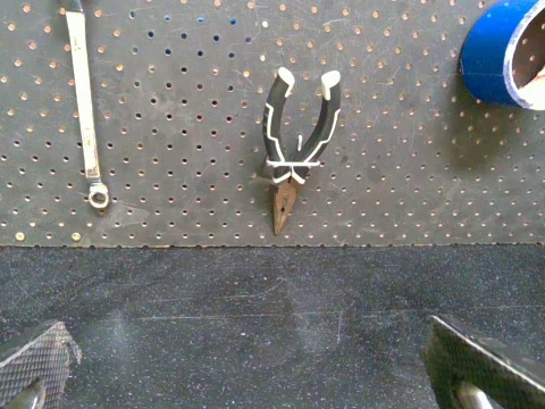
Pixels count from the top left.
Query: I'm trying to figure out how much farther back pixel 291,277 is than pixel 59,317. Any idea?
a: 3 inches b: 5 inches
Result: a
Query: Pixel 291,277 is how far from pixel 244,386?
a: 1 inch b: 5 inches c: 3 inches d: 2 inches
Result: b
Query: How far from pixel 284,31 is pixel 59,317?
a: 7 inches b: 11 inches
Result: b
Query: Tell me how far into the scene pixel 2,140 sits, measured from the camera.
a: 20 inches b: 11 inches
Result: b
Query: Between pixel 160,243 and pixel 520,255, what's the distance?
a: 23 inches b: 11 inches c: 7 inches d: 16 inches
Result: d
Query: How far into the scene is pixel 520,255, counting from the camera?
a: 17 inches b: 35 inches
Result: a
